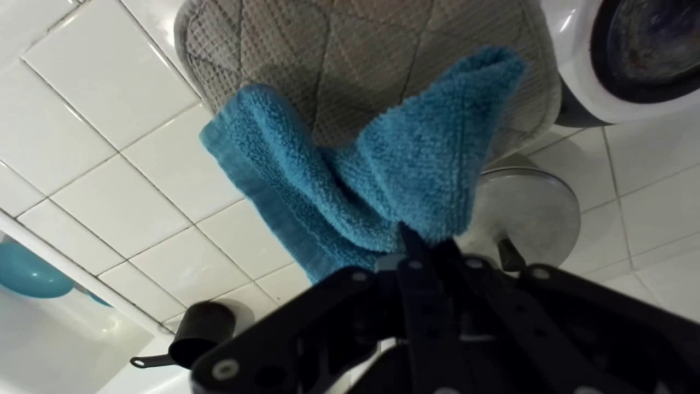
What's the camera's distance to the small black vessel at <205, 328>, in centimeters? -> 51.6 cm
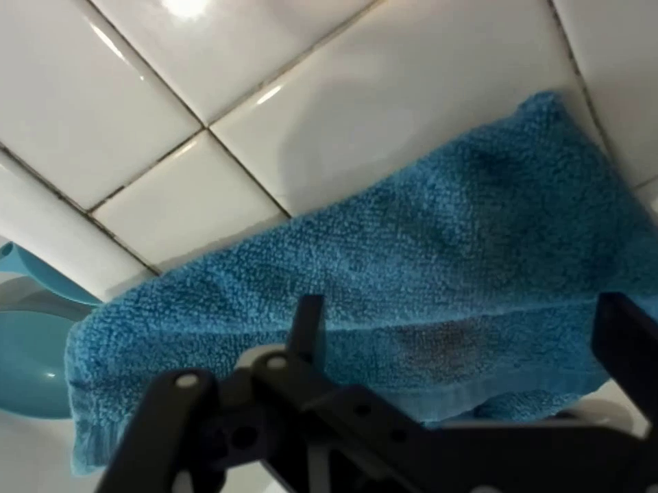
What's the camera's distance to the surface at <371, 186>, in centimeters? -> 17.8 cm
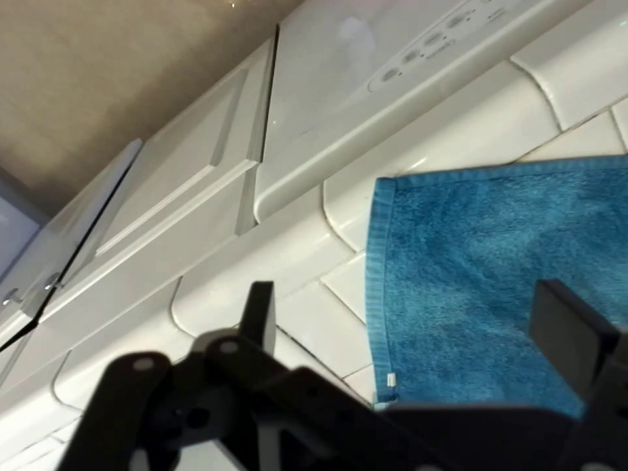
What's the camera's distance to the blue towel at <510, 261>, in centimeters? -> 35.5 cm
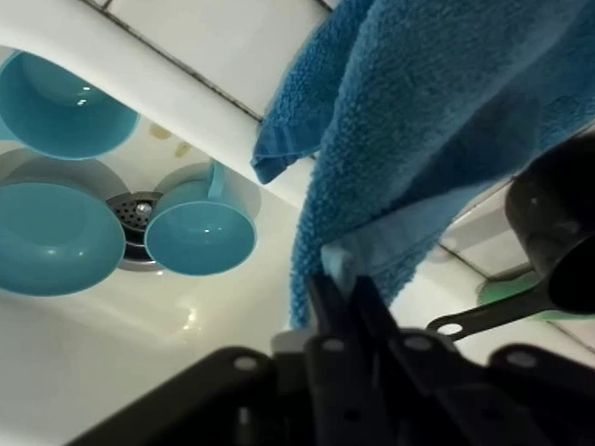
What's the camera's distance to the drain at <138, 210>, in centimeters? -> 54.9 cm
